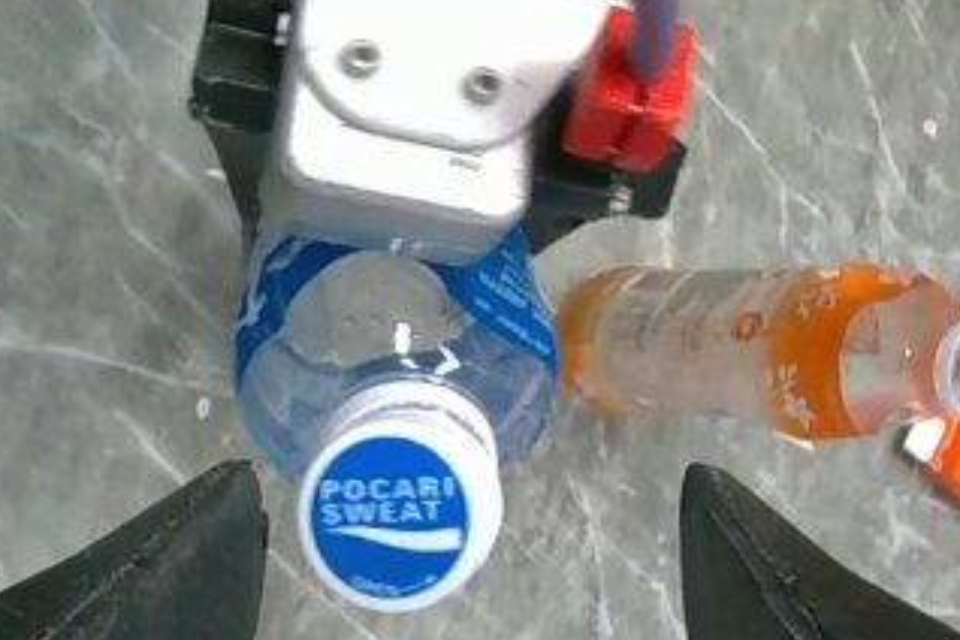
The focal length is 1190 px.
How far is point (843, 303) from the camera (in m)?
0.376
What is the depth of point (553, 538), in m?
0.535
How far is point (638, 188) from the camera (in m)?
0.253
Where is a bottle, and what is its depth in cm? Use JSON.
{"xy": [810, 351], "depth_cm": 37.5}
